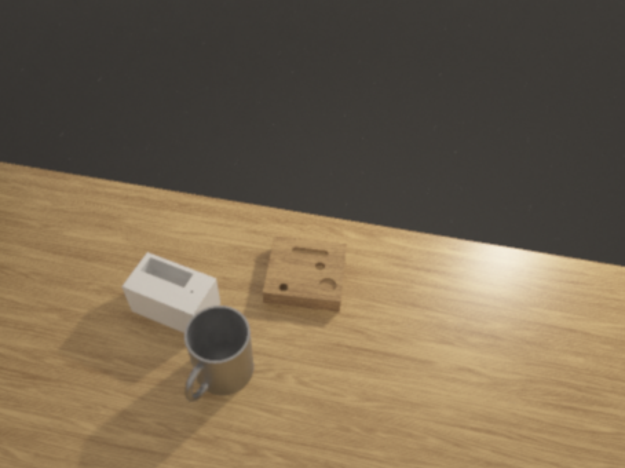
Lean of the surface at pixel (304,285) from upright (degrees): 90
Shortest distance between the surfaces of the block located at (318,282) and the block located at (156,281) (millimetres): 65
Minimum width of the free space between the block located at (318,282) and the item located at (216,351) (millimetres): 78
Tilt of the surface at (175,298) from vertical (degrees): 89
